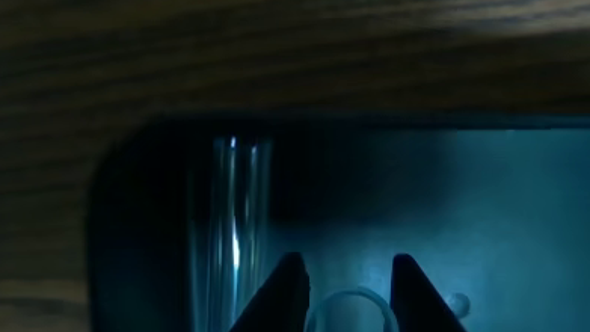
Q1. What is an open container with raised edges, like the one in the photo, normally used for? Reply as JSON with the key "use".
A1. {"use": "holding and organizing items"}

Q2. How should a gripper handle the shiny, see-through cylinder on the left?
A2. Grip it gently around its sides, since it is smooth and could slip, roll or break.

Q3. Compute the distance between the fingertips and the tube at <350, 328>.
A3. ~2.7 in

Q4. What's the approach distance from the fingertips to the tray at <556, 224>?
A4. ~2.1 in

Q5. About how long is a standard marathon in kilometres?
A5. A standard marathon is about 42.2 kilometres long.

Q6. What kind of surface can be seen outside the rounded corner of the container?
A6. It is a dark surface with a wood grain.

